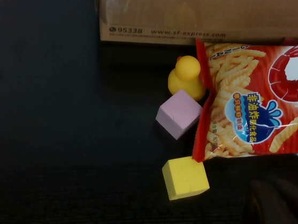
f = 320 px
Is the camera more than 740 millimetres away from the yellow duck at [187, 74]?
=> no
Which is closer to the camera if you compare the spot at [283, 31] and the red bag at [258, 113]?
=> the red bag at [258, 113]
Tell me how far into the scene the spot at [241, 17] sits, measured from the camera. Give it in millimetres. No need to be exact. Write numbers in words.
=> three hundred seventy-three millimetres
Which sits closer to the camera, the spot at [42, 34] or the spot at [244, 53], in this frame?
=> the spot at [244, 53]
